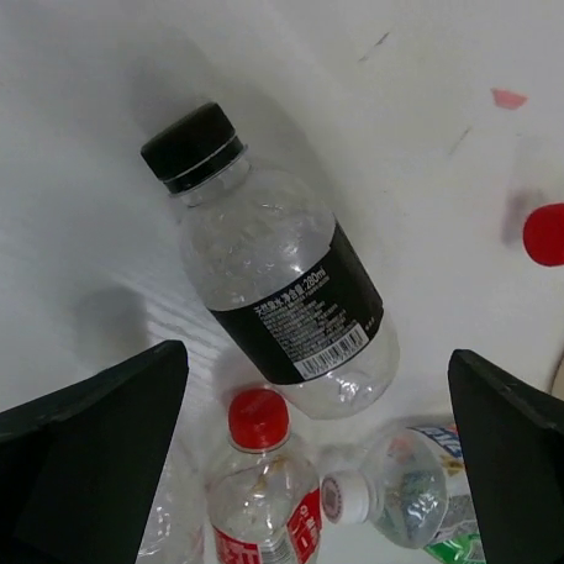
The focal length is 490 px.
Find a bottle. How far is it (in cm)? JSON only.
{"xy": [273, 264], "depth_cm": 16.5}
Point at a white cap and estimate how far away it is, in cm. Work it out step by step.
Position in the image: (343, 488)
Edges: (345, 472), (345, 523)
Span in the image = 523 - 472 = 51 px
Real span ≈ 2.9 cm
Distance from the camera = focal length · real span / span in the image = 490 · 2.9 / 51 = 27.9 cm
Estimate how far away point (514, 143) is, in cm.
24.7
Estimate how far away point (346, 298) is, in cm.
17.9
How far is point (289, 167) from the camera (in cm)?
20.4
